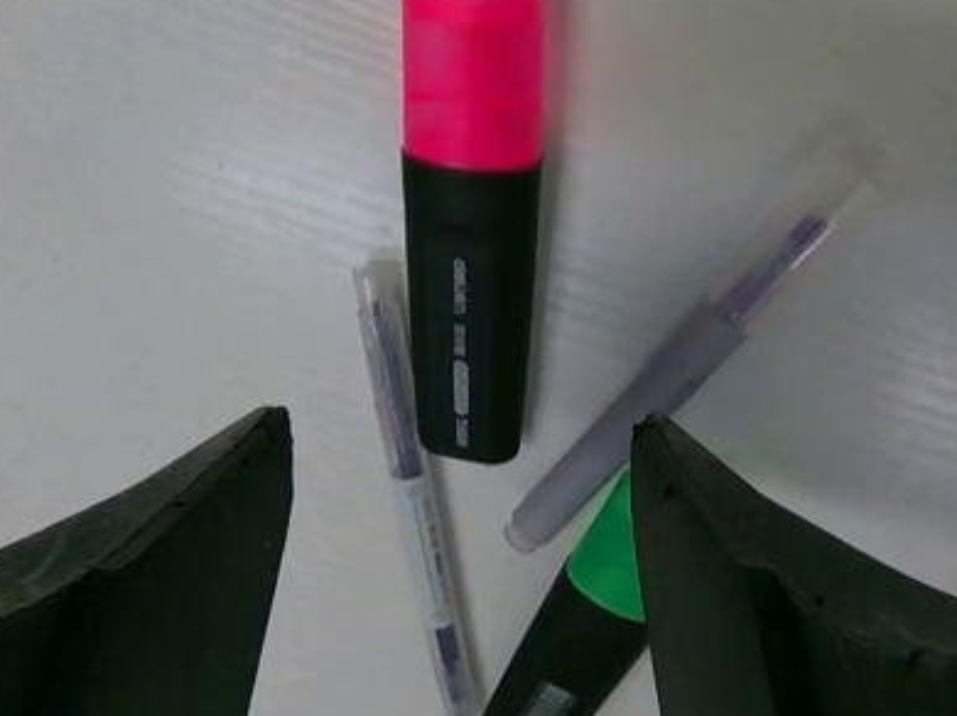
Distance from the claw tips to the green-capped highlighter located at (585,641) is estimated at 10.6 cm.
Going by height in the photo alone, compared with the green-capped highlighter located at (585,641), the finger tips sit higher.
